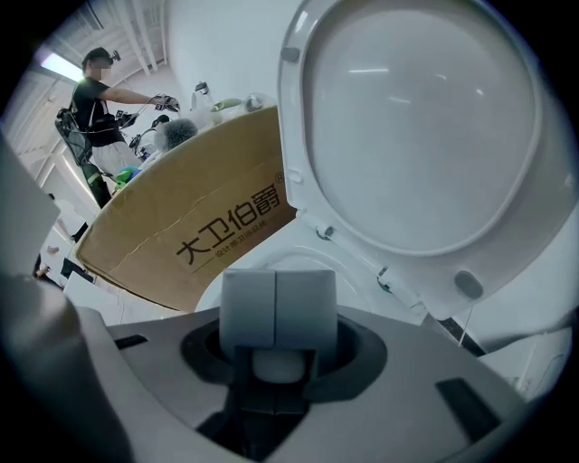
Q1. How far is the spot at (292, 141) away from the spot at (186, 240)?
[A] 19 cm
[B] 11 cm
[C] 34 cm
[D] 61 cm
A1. [C] 34 cm

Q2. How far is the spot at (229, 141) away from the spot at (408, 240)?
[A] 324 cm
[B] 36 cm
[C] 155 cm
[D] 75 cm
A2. [B] 36 cm

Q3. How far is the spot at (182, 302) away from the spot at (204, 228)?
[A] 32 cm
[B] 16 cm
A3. [A] 32 cm

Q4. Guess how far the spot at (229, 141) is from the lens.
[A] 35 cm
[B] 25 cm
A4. [B] 25 cm

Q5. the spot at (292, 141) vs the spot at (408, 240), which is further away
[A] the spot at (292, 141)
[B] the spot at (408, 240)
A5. [A] the spot at (292, 141)

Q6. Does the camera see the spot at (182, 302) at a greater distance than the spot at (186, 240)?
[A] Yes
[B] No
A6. [A] Yes

